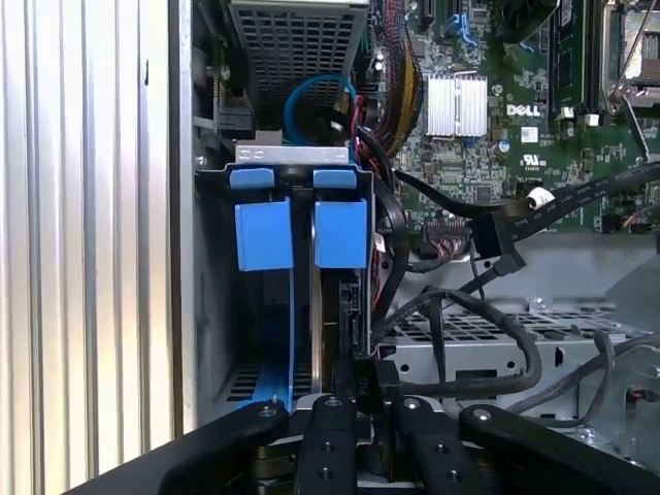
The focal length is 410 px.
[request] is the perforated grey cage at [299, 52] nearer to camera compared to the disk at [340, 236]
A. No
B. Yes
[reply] A
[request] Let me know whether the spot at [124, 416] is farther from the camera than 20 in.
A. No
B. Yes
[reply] A
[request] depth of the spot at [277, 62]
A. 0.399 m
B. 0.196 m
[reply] B
